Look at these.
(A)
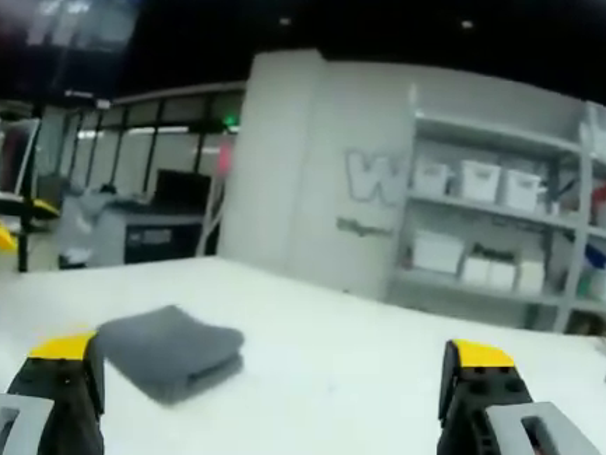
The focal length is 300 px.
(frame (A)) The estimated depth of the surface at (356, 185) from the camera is 2.7 meters.
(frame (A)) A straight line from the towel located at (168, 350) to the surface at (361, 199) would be 2.4 meters long.
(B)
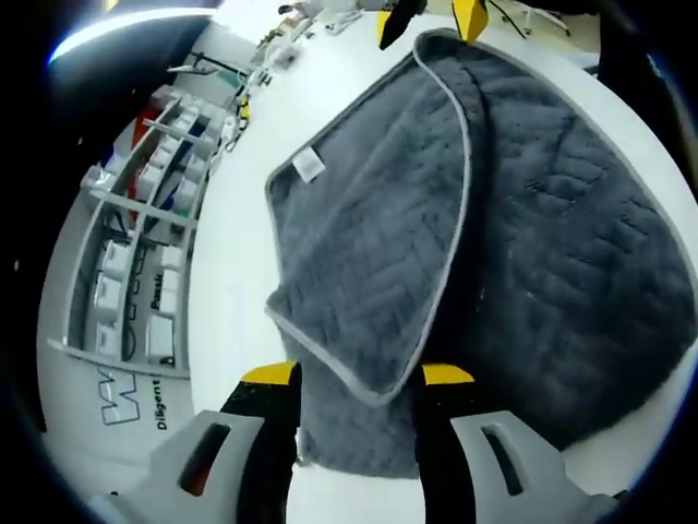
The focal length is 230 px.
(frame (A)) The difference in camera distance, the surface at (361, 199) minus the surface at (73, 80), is 2.2 meters.
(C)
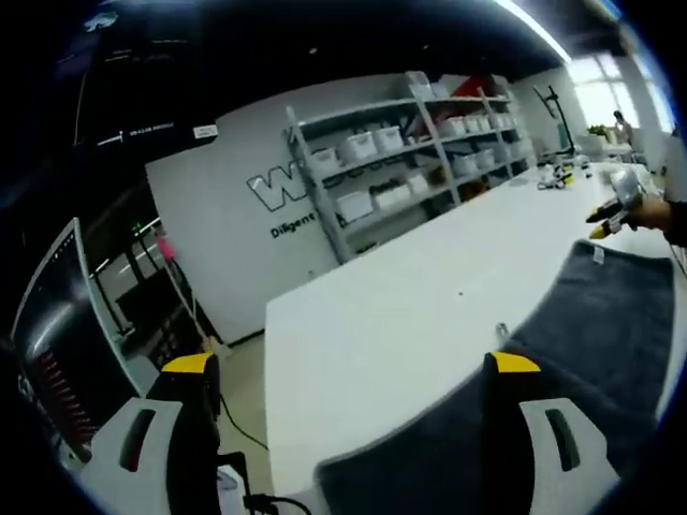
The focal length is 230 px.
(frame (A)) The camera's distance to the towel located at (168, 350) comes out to 0.4 meters.
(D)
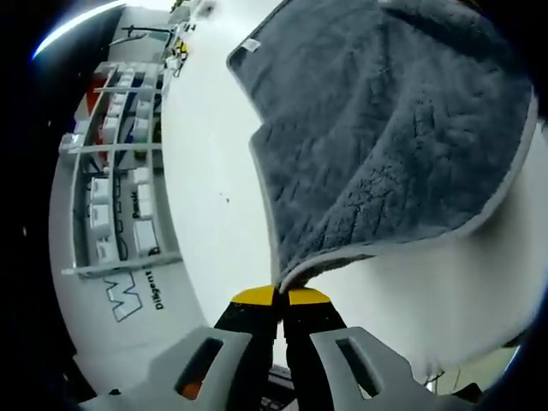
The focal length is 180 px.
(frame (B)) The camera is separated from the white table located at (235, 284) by 0.4 meters.
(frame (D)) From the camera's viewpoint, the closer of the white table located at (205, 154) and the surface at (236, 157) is the surface at (236, 157).
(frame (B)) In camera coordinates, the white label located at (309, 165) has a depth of 0.3 meters.
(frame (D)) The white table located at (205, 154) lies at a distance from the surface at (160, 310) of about 2.3 meters.
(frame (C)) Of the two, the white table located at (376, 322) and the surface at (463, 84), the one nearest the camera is the white table located at (376, 322).
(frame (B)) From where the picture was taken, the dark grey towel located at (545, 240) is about 0.1 meters away.
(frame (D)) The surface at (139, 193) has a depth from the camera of 1.9 meters.
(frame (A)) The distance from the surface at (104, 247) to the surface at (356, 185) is 2.2 meters.
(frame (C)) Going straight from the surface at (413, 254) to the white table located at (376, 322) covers 0.4 meters.
